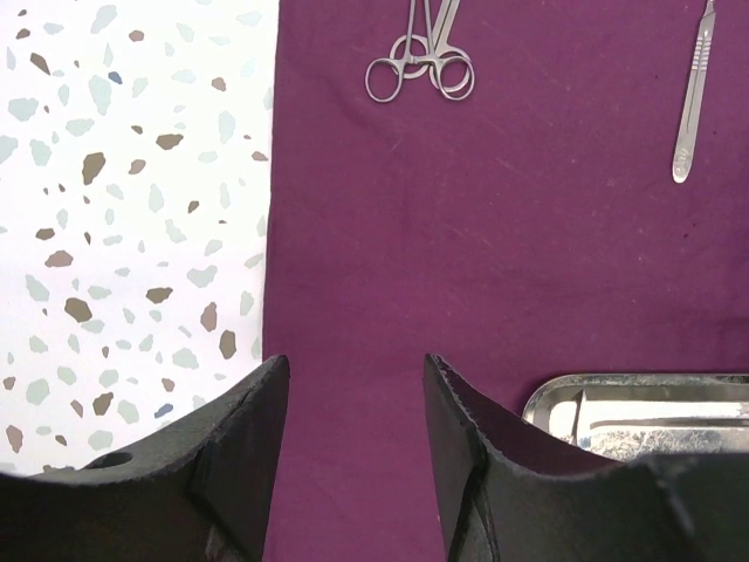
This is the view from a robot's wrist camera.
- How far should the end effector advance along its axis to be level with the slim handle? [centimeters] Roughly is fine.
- about 20 cm
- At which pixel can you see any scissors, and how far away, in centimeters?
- <431, 41>, 30 cm
